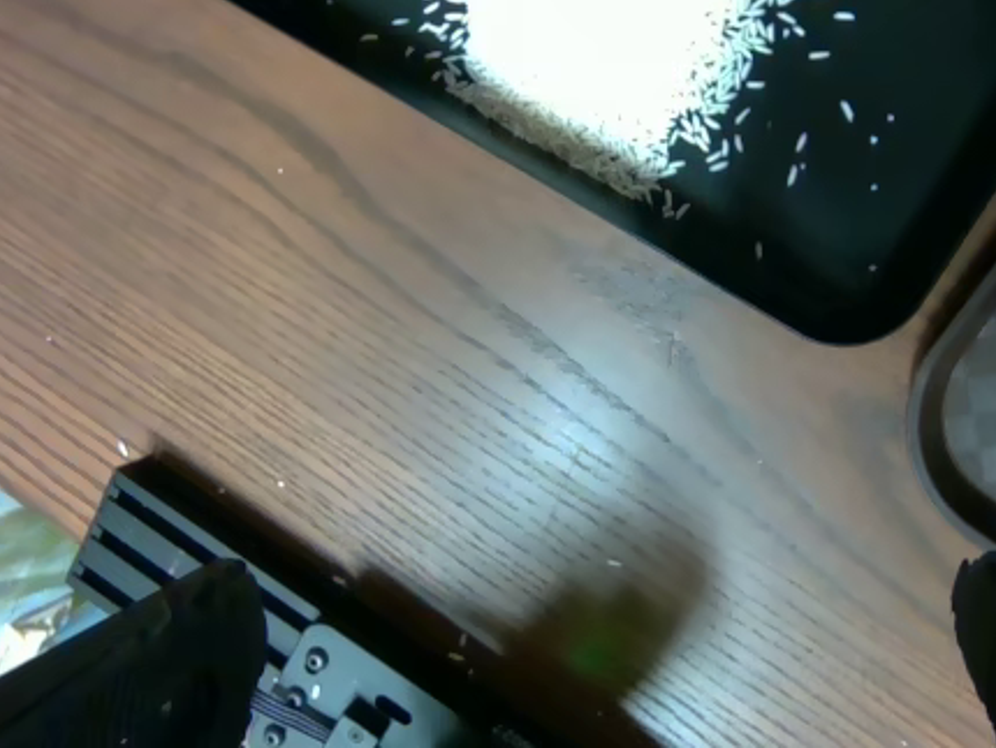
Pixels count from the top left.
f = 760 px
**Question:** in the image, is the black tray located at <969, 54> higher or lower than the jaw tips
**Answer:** higher

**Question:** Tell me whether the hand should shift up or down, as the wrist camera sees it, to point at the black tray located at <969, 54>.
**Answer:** up

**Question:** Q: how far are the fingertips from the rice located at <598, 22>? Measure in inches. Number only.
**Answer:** 8.5

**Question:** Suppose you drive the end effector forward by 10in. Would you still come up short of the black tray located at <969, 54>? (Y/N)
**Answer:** N

